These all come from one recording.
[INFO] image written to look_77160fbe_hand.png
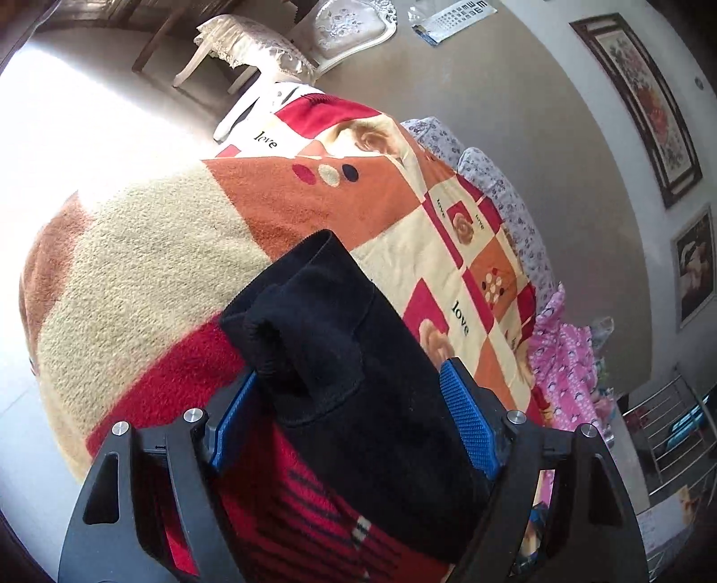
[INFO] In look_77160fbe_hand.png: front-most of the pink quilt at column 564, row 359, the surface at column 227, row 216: The surface at column 227, row 216.
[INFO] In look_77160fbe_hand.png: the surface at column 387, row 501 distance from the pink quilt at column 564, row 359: 160.9 centimetres.
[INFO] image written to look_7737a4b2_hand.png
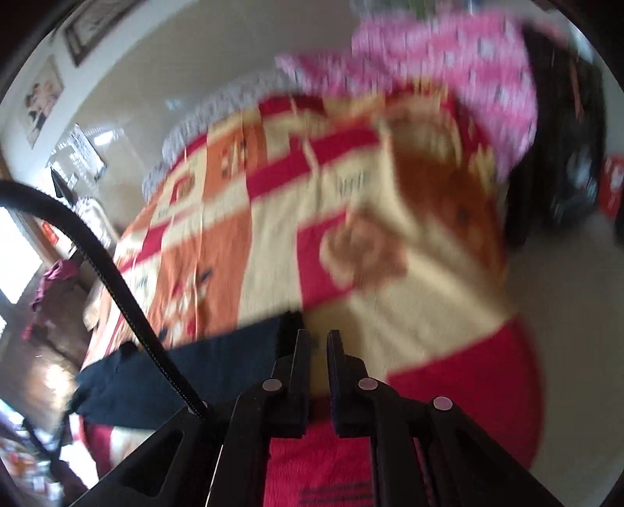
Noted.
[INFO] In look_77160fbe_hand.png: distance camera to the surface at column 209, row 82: 102.7 centimetres.
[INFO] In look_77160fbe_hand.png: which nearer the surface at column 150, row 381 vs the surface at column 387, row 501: The surface at column 150, row 381.
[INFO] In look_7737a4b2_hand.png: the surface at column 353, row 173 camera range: 34.5 centimetres.
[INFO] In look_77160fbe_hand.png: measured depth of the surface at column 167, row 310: 9.4 centimetres.
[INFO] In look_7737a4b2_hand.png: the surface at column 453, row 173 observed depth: 34.5 centimetres.
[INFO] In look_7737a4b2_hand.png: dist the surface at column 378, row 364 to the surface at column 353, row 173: 28.9 centimetres.
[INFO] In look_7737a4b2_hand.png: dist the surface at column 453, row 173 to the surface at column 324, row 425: 42.4 centimetres.
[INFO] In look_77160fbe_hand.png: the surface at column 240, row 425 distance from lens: 8.2 centimetres.
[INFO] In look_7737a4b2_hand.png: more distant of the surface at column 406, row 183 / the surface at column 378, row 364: The surface at column 406, row 183.
